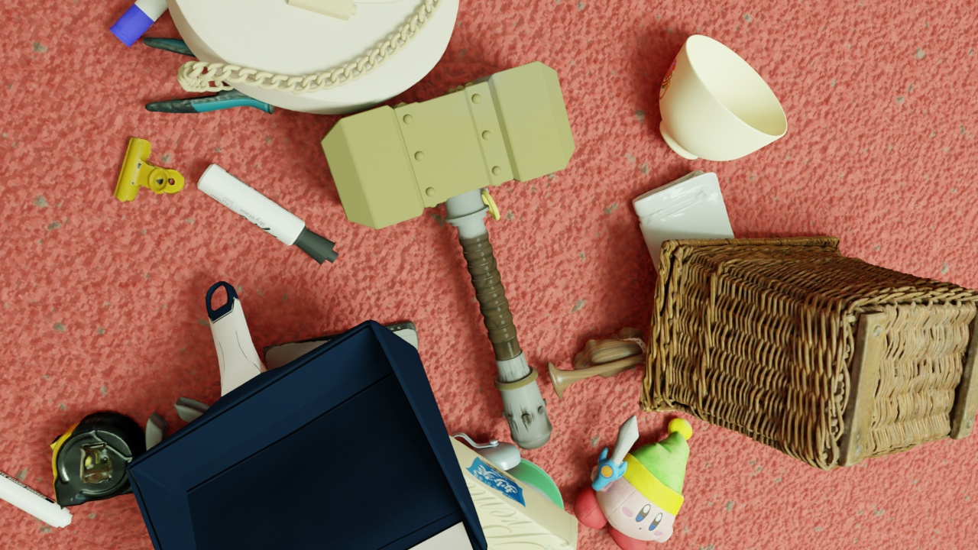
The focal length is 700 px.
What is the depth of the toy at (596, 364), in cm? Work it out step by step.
Opposite edges: (550, 379), (643, 341)
Real size: about 9.7 cm
Size in pixels = sqrt((643 - 550)^2 + (379 - 341)^2) = 100 px
Distance = focal length * real size / size in pixels = 700 * 9.7 / 100 = 67.9 cm
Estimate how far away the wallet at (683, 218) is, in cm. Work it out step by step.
Opposite edges: (641, 232), (723, 200)
Real size: about 8.6 cm
Size in pixels = sqrt((723 - 641)^2 + (232 - 200)^2) = 88 px
Distance = focal length * real size / size in pixels = 700 * 8.6 / 88 = 68.4 cm
